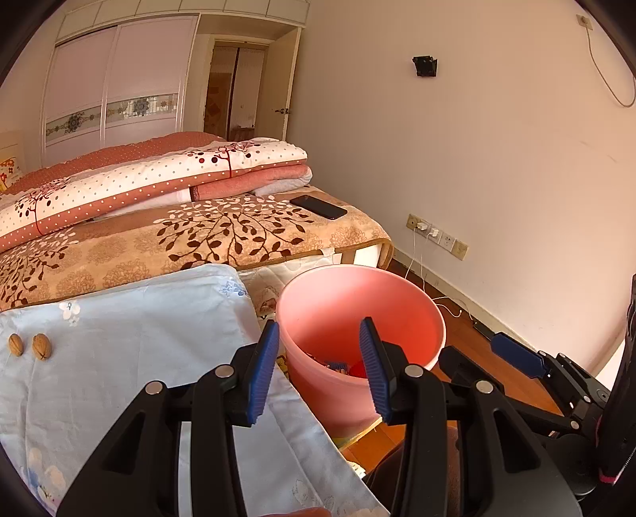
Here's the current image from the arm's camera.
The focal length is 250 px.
Q1. Please tell me the depth of the spot at pixel [361, 159] as seen from the camera. Use inches.
A1. 65.5 inches

Q2. Figure out the depth difference between the spot at pixel [373, 143] and the closer spot at pixel [275, 262]
Use inches.
A2. 40.0 inches

Q3. distance the spot at pixel [342, 85] and the spot at pixel [317, 223]
Use inches.
A3. 67.2 inches

Q4. The spot at pixel [342, 85] is how far from the camera (inches)?
A4. 63.3 inches

Q5. I'd like to know the distance between the spot at pixel [275, 177] and the spot at pixel [361, 159]. Use inches.
A5. 46.1 inches

Q6. What depth would a depth sensor at the camera report for the spot at pixel [317, 223] (inches)?
A6. 22.7 inches

Q7. Please report the distance between the lens and the spot at pixel [400, 396]. Use inches.
A7. 2.9 inches

